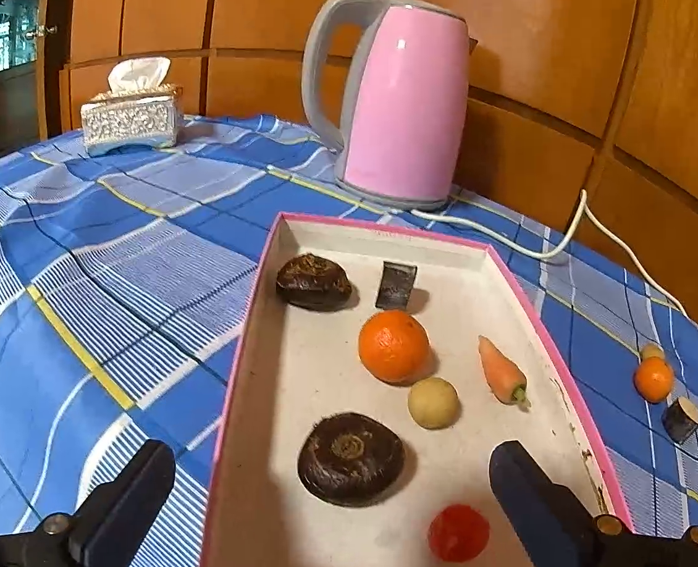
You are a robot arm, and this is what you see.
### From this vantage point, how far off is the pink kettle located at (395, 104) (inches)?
~14 in.

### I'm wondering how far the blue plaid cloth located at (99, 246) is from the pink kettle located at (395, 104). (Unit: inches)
~13 in.

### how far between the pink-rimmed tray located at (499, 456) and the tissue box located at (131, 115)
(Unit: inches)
~26 in.

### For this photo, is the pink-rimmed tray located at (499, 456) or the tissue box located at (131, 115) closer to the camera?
The pink-rimmed tray.

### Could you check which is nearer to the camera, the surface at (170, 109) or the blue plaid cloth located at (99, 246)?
The blue plaid cloth located at (99, 246).

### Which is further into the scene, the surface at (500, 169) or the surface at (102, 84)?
The surface at (102, 84).

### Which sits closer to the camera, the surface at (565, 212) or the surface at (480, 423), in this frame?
The surface at (480, 423).

